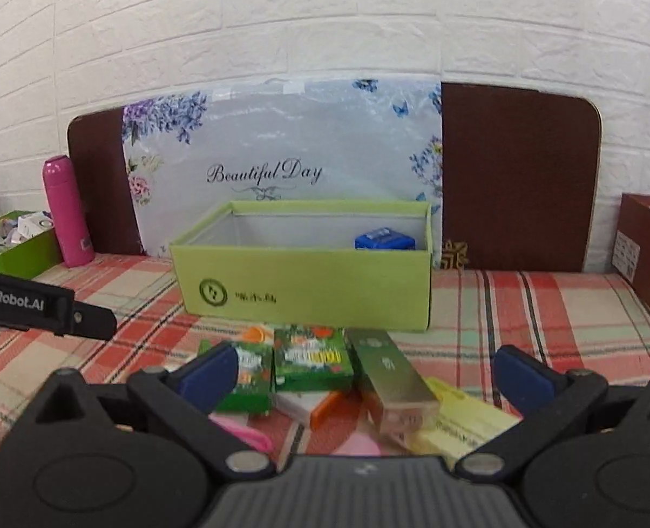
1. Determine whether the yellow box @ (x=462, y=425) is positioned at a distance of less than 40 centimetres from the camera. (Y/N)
Y.
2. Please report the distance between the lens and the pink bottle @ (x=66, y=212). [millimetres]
Roughly 596 millimetres.
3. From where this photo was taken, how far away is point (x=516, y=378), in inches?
Roughly 4.1 inches.
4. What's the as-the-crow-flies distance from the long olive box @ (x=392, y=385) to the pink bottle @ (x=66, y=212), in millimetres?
Roughly 626 millimetres.
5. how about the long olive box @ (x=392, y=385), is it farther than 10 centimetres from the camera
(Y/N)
Y.
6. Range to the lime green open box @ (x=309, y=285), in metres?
Roughly 0.397 metres.
